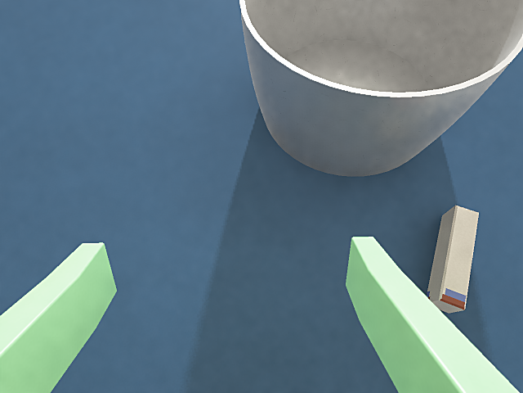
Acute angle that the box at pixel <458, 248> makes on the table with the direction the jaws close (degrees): 66 deg
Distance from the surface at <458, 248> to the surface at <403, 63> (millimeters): 138 mm
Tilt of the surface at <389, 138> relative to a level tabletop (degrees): 86 deg
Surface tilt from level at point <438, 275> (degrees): 90 deg
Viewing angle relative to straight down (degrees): 25 deg
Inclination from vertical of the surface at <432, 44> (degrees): 8 deg
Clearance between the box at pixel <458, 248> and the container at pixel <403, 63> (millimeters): 34 mm
